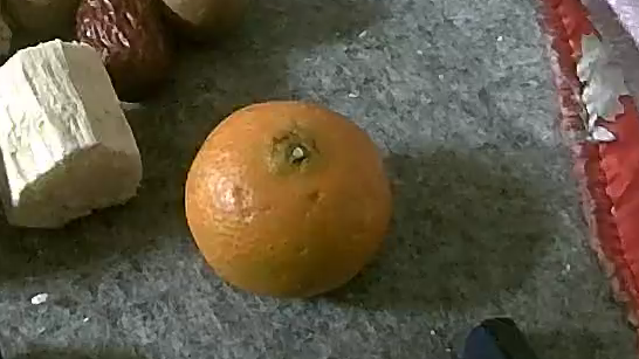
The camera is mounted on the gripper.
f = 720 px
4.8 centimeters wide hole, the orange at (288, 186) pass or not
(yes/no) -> yes
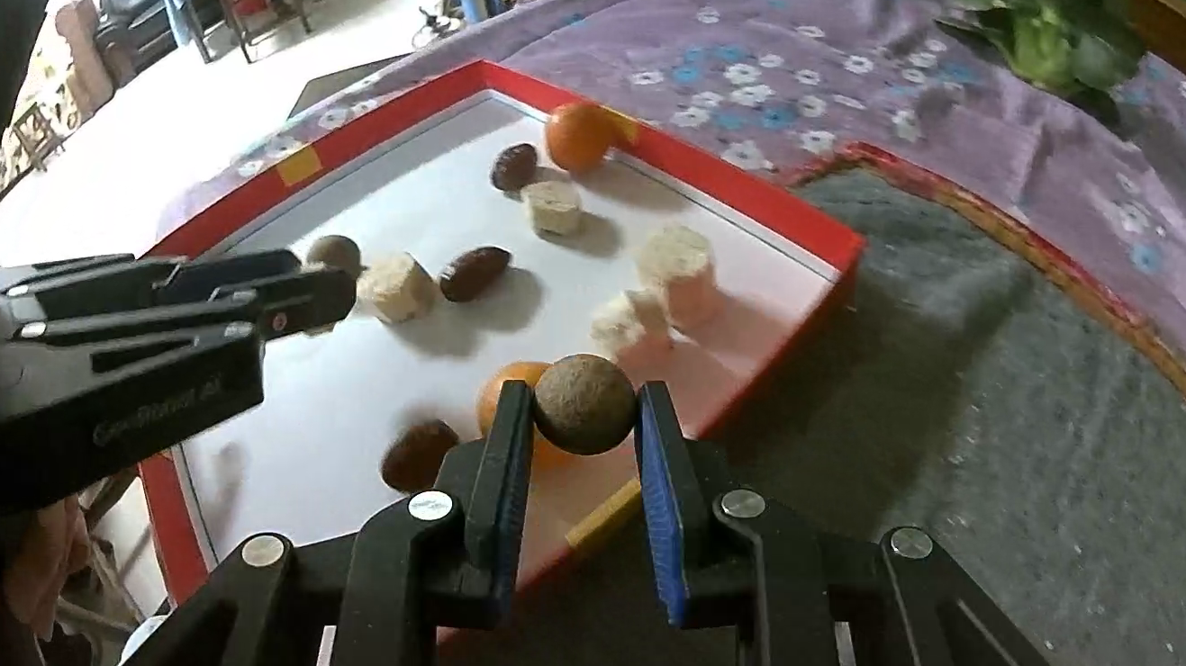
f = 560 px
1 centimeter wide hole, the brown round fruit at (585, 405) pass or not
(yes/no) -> no
